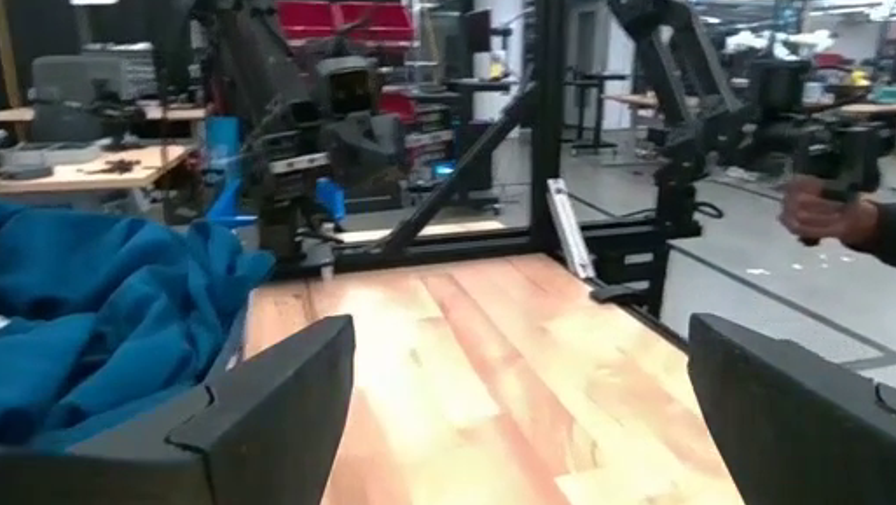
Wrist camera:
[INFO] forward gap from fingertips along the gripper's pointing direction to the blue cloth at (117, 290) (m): 0.188
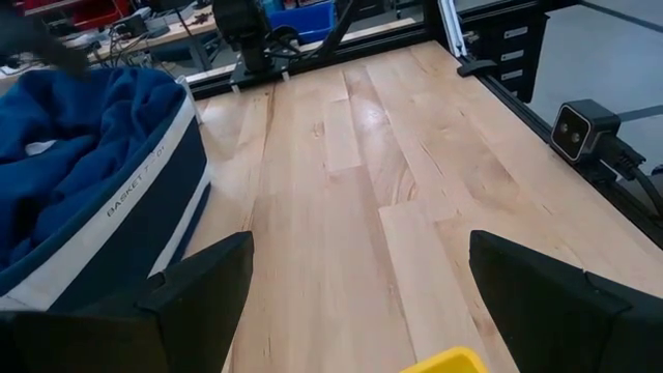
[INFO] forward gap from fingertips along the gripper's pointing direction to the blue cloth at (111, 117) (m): 0.214
